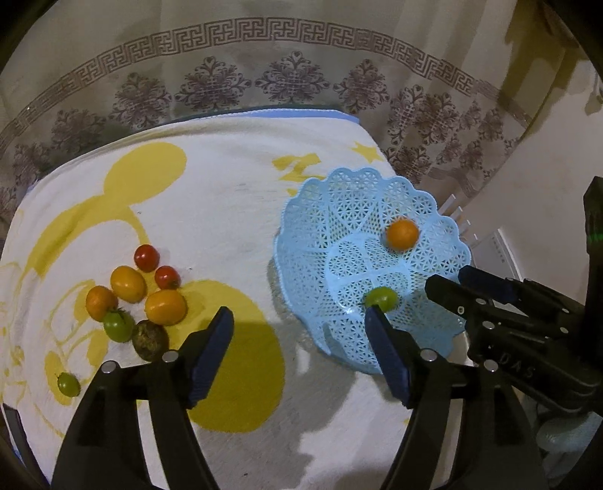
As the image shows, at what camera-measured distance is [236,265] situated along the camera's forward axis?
0.769 ft

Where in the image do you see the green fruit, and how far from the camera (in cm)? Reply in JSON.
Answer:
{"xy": [381, 298], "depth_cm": 20.8}

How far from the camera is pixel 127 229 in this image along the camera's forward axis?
0.770 ft

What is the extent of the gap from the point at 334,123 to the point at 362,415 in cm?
42.8

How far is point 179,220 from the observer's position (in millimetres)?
250

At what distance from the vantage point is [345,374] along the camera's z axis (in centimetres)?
19.3

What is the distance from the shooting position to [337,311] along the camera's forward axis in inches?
8.62

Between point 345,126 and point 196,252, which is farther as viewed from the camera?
point 345,126

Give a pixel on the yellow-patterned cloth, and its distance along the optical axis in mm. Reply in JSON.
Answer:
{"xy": [234, 211], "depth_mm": 262}

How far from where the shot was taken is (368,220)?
0.267 meters

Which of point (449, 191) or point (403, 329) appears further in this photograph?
point (449, 191)

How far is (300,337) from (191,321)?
0.356 ft

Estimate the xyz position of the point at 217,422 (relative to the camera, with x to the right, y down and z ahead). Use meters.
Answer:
(-0.076, 0.163, 0.161)

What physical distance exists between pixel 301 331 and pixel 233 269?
9.3 cm

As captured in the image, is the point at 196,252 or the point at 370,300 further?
the point at 196,252

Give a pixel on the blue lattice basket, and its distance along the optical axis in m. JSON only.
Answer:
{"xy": [320, 211], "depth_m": 0.243}

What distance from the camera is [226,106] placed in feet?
1.271

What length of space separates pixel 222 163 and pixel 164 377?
0.293 m

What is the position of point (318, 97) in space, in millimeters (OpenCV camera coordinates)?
(40, -317, 414)

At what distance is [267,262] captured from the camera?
239 mm
